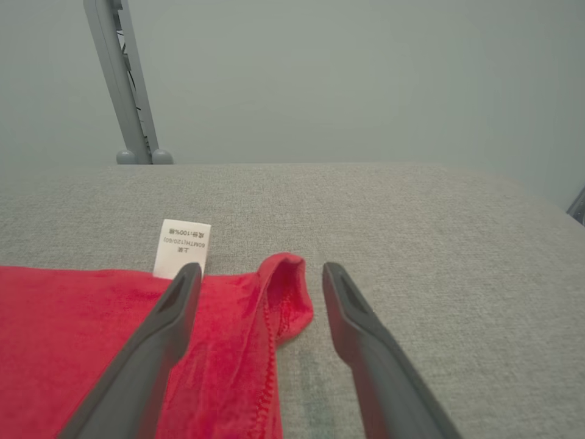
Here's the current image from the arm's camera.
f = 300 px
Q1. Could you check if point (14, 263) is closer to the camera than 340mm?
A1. Yes.

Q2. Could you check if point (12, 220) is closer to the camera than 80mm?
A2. No.

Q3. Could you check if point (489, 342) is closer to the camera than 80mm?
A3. No.

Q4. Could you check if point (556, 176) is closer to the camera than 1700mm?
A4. Yes.

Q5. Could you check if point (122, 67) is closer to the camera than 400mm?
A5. No.

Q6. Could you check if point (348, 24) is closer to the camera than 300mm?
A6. No.

